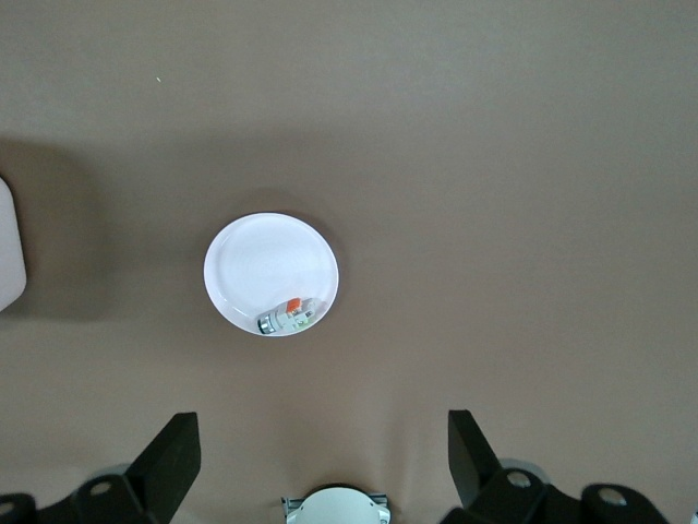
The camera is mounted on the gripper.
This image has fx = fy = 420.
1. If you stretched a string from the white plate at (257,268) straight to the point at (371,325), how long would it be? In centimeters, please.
about 18.6 cm
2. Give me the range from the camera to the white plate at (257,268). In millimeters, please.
about 586 mm
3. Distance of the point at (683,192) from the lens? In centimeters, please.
about 56.3 cm
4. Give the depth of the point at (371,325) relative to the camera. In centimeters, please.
about 62.7 cm
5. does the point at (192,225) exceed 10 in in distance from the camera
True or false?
true
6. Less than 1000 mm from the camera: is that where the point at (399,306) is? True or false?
true
